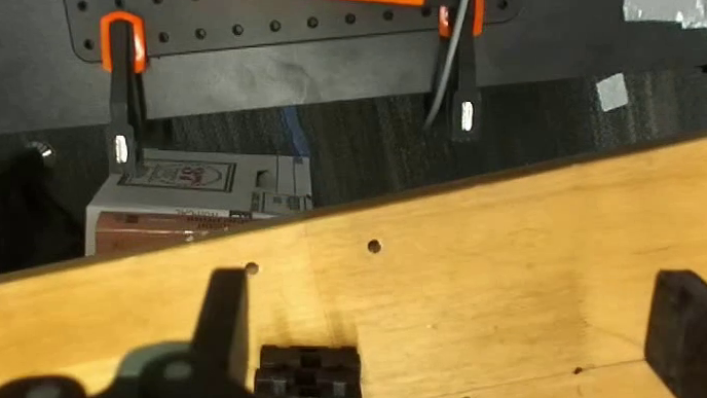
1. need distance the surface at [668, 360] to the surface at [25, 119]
48.9 cm
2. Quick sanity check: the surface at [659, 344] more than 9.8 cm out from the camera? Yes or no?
yes
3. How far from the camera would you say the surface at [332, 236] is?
48.0 cm
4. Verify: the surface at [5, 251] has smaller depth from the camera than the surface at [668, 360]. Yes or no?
no
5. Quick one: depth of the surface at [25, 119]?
53.2 cm
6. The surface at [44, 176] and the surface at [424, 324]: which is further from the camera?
the surface at [44, 176]
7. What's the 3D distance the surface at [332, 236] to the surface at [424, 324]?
8.8 cm
